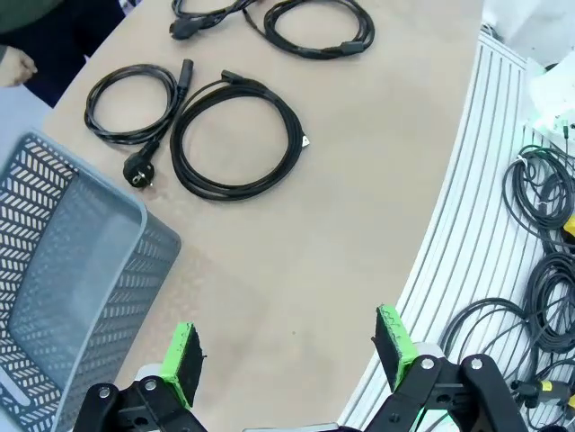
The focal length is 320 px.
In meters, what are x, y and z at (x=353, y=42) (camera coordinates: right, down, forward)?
(0.087, -0.270, 0.405)

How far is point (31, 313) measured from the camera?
34.7 centimetres

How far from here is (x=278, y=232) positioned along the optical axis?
0.382 m

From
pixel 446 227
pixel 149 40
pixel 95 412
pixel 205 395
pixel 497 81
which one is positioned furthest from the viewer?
pixel 497 81

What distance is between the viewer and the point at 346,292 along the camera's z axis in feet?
1.219

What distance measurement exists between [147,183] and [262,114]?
0.173 meters

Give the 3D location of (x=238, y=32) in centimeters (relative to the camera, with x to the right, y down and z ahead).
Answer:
(-8.4, -30.9, 43.5)

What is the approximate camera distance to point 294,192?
0.391 m

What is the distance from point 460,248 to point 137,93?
1.979ft

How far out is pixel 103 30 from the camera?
67.4 cm

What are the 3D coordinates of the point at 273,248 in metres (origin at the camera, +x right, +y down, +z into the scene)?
(-0.022, 0.020, 0.378)

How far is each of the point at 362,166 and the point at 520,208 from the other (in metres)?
0.410

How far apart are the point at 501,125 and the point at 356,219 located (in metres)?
0.493

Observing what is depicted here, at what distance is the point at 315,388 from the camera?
13.79 inches

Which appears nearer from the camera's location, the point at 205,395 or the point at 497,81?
the point at 205,395

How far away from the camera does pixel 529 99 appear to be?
1.935 feet

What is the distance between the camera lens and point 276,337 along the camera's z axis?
14.18 inches

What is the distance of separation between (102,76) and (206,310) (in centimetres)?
40.2

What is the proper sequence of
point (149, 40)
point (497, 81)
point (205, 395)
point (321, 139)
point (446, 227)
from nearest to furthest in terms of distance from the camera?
point (205, 395) < point (321, 139) < point (149, 40) < point (446, 227) < point (497, 81)

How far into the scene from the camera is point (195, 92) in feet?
1.356

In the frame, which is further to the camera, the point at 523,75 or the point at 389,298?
the point at 523,75

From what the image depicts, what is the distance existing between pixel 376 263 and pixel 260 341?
16.5 centimetres
